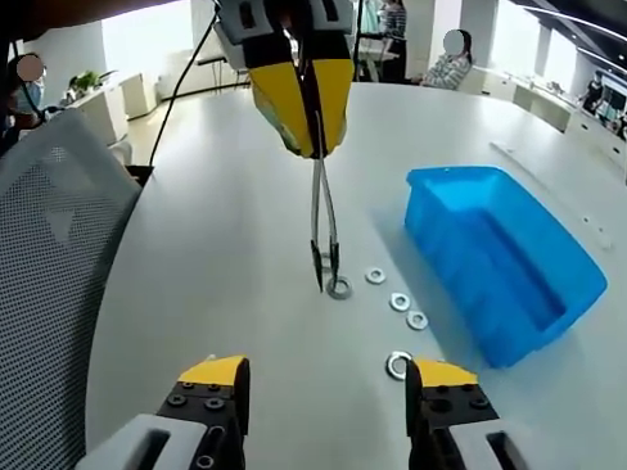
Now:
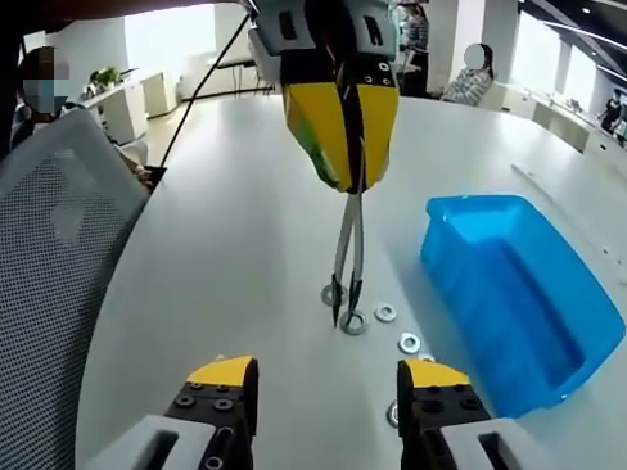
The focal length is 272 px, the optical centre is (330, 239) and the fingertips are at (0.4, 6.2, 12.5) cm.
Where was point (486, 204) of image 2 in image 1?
[465, 175]
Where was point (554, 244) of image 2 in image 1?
[532, 210]
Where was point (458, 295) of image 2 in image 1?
[442, 257]
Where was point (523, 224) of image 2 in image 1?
[501, 193]
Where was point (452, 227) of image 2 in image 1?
[434, 197]
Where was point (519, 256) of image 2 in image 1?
[499, 222]
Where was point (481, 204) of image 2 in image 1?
[460, 175]
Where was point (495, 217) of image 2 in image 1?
[474, 187]
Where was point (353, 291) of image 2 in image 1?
[333, 255]
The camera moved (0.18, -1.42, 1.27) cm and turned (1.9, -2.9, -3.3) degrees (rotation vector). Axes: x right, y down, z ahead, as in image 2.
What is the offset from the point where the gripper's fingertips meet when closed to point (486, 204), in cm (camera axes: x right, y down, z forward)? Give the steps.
Match in image 1: (465, 175)
Lens distortion: too large to triangulate
Depth by eye ≈ 20.7 cm
Right of the camera ≈ 13.5 cm
Down from the camera ≈ -3.0 cm
Offset = (right, down, depth) - fingertips = (13.5, -3.0, 20.7) - (0.4, 6.2, 12.5) = (13.1, -9.2, 8.2) cm
Between the fingers? no
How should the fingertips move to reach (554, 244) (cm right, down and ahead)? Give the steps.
Match in image 1: (532, 210)
Lens distortion: too large to triangulate
Depth by eye ≈ 17.7 cm
Right of the camera ≈ 19.5 cm
Down from the camera ≈ 0.5 cm
Offset = (right, down, depth) - fingertips = (19.5, 0.5, 17.7) - (0.4, 6.2, 12.5) = (19.1, -5.7, 5.2) cm
Between the fingers? no
